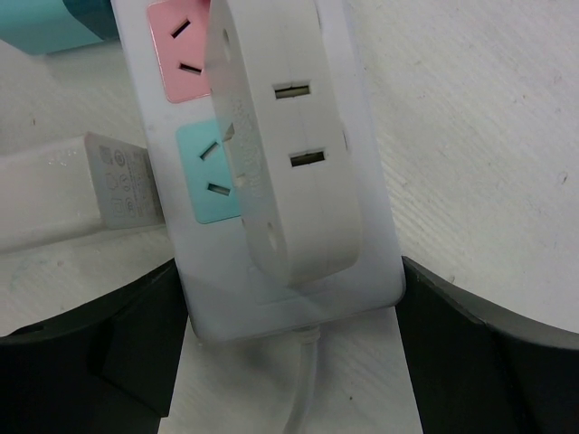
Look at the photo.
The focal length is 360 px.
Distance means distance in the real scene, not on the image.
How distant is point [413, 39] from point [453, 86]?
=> 2.6 cm
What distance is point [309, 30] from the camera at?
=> 6.9 cm
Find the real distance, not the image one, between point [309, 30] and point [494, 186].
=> 11.9 cm
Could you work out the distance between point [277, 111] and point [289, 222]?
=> 2.2 cm
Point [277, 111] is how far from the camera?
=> 7.0 cm
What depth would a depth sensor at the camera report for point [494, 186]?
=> 15.2 cm
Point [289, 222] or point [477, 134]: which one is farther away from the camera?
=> point [477, 134]
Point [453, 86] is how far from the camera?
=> 14.9 cm
